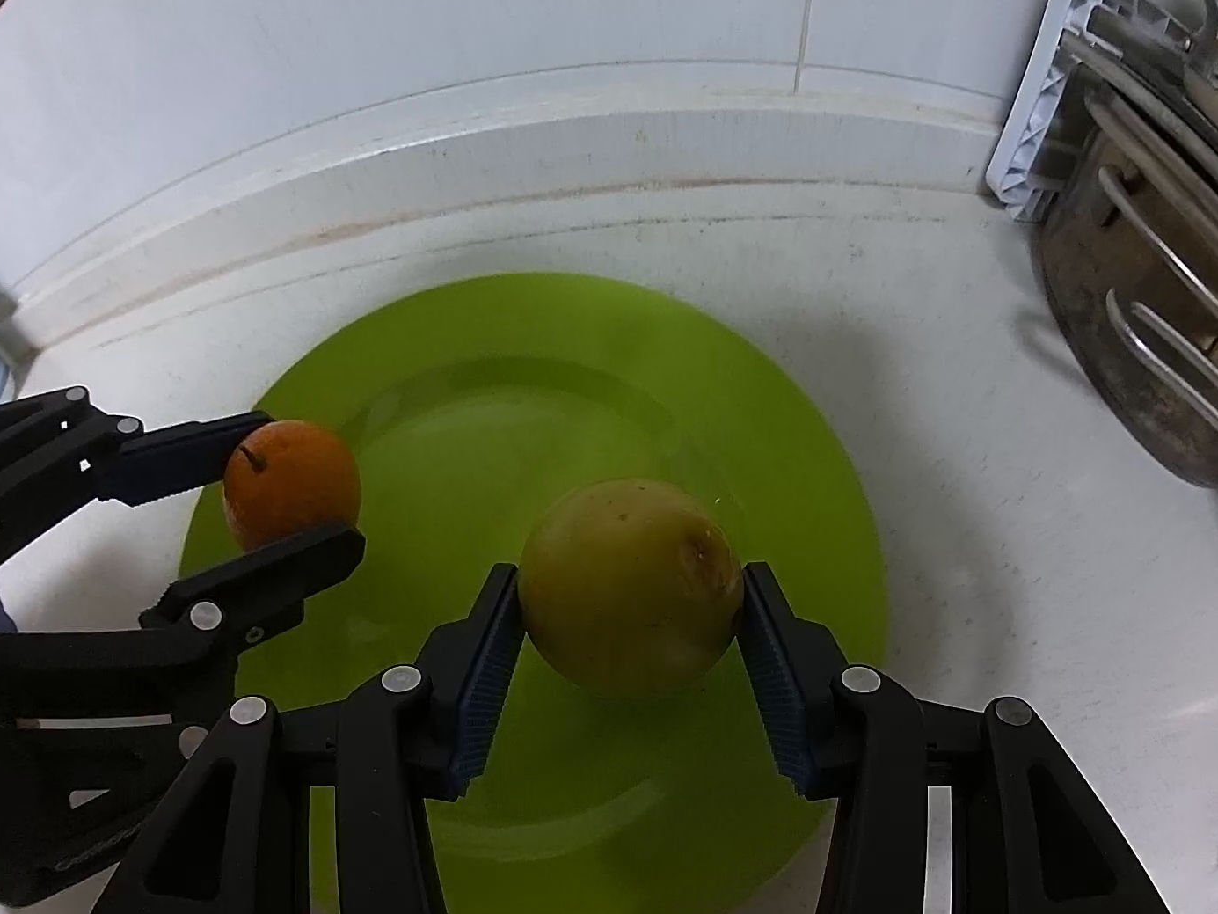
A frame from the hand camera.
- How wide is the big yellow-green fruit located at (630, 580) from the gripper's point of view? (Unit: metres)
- 0.04 m
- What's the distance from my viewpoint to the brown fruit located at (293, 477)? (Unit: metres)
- 0.11 m
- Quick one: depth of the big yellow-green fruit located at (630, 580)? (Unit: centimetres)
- 9 cm
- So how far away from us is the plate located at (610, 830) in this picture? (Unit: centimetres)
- 11 cm
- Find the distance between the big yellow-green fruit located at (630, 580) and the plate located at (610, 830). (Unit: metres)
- 0.07 m
